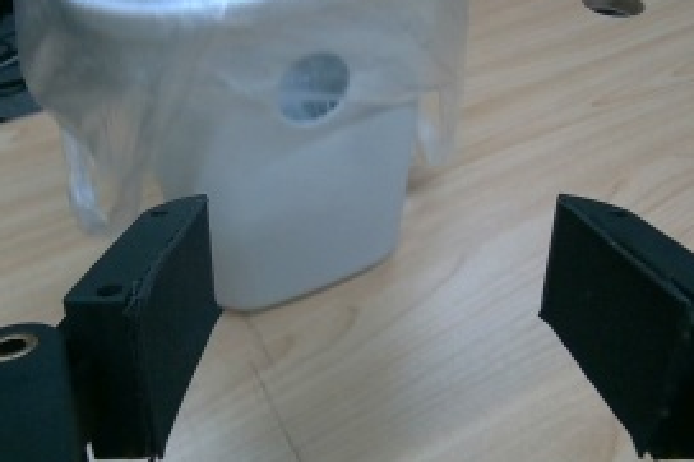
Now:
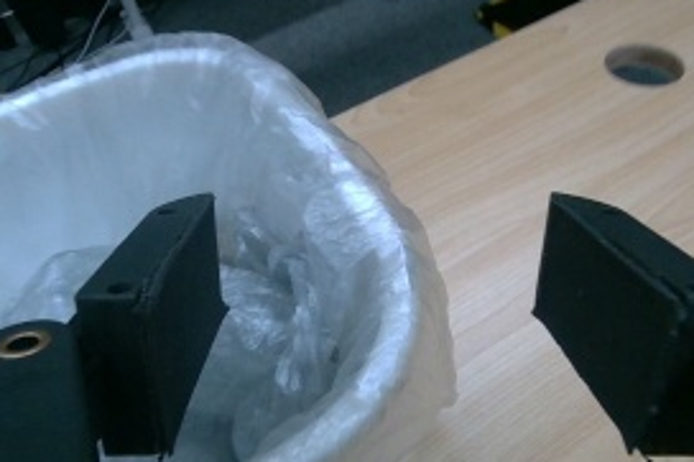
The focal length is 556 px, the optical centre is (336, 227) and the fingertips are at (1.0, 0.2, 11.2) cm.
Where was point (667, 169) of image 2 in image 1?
[623, 66]
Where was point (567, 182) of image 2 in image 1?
[545, 69]
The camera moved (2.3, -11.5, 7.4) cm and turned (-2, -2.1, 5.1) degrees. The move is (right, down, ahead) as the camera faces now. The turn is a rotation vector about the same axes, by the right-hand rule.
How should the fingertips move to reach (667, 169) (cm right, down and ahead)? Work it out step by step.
In image 1: (623, 66)
Lens distortion: small
With the camera's turn undone = (623, 66) rotated by (2, 2.1, -5.1) degrees = (636, 15)
Parallax in y = 15 - 169 = -154 px
Pixels from centre = 15 - 227 = -212 px
Depth = (focal length * move down - pixels from centre * move ahead) / parallax = (556 * (-11.5) - (-212) * 7.4) / (-154) = (-6394 - (-1568.8)) / (-154) = -4825.2 / (-154) = 31.3 cm
Right of the camera ~ 18.8 cm
Down from the camera ~ -3.3 cm
Offset = (right, down, depth) - fingertips = (18.8, -3.3, 31.3) - (1.0, 0.2, 11.2) = (17.8, -3.5, 20.1) cm
Would the fingertips close on that exact spot? no
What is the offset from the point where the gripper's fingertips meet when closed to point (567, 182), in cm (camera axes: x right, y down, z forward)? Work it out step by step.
In image 1: (545, 69)
Lens distortion: small
With the camera's turn undone = (545, 69) rotated by (2, 2.1, -5.1) degrees = (555, 26)
Parallax in y = 26 - 182 = -156 px
Pixels from centre = 26 - 227 = -201 px
Depth = (focal length * move down - pixels from centre * move ahead) / parallax = (556 * (-11.5) - (-201) * 7.4) / (-156) = (-6394 - (-1487.4)) / (-156) = -4906.6 / (-156) = 31.5 cm
Right of the camera = (x - centre x) * depth / focal length = (567 - 336) * 31.5 / 556 = 13.1 cm
Down from the camera = (y - centre y) * depth / focal length = (182 - 227) * 31.5 / 556 = -2.5 cm
Offset = (right, down, depth) - fingertips = (13.1, -2.5, 31.5) - (1.0, 0.2, 11.2) = (12.1, -2.7, 20.3) cm
Would the fingertips close on that exact spot? no
